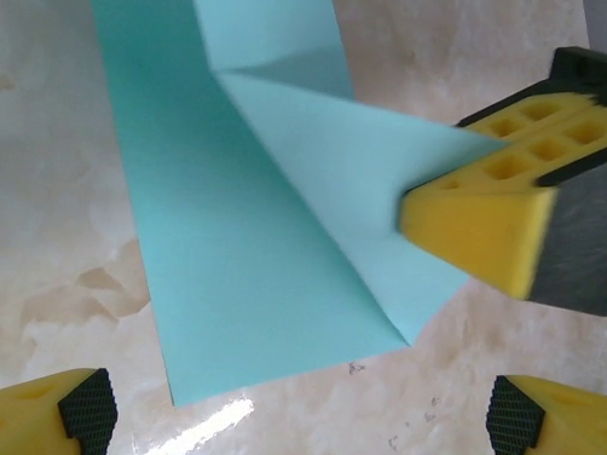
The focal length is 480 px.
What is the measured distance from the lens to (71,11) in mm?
164

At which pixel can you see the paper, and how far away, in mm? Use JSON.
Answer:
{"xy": [233, 254], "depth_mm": 203}

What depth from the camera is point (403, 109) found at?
0.966 feet

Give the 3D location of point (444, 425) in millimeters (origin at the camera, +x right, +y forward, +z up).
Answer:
(90, 305, -126)

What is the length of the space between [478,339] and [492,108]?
0.741 ft

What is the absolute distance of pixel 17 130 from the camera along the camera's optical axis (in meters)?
0.151

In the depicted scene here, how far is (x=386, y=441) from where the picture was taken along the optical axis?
0.266 meters

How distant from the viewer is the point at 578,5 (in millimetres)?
541

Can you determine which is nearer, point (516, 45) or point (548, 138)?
point (548, 138)

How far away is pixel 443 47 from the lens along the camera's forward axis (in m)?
0.332

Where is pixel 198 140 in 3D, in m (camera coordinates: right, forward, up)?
(-0.043, 0.195, 0.036)

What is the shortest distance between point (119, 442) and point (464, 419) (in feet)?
0.782

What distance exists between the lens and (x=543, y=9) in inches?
18.37

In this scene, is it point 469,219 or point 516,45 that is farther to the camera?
point 516,45

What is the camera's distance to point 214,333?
0.642 feet

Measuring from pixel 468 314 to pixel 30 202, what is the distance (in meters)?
0.281

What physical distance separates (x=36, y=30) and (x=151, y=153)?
0.055 m

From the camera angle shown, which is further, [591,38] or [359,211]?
[591,38]
